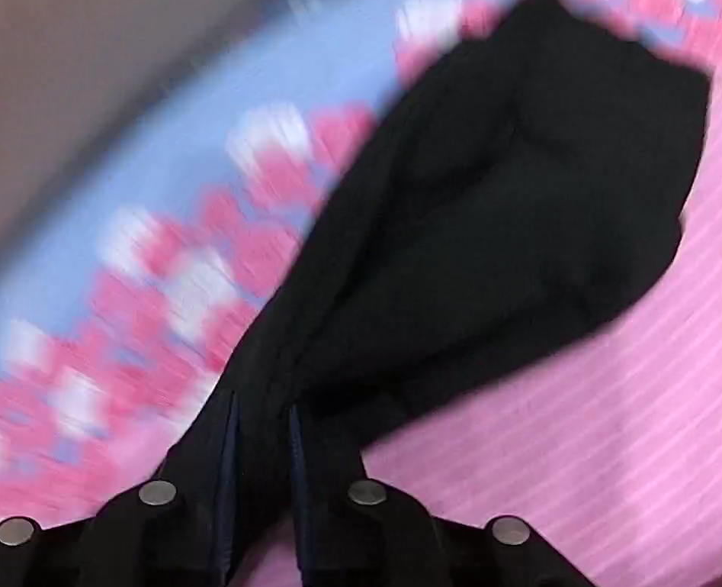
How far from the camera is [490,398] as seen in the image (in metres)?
0.154

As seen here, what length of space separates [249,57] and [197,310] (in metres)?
0.169

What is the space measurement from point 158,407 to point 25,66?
0.184 metres

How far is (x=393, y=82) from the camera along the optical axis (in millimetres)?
220

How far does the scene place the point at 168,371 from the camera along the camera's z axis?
21.4 cm

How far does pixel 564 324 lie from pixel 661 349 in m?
0.038

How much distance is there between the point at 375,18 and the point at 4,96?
0.686 ft

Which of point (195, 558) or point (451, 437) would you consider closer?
point (195, 558)

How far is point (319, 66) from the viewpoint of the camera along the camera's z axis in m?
0.244

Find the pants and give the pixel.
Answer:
(510, 211)

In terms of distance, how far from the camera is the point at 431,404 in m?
0.156

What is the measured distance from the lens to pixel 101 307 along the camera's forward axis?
0.818 ft

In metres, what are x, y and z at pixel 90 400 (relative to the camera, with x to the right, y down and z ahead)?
(-0.149, 0.062, 0.228)

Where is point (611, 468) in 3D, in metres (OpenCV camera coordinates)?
(0.083, 0.054, 0.128)

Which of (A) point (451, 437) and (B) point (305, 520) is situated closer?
(B) point (305, 520)

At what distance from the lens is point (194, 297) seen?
0.730 feet

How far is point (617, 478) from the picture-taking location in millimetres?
126

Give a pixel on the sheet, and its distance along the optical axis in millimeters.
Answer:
(647, 395), 133 millimeters

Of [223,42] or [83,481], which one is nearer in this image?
[83,481]
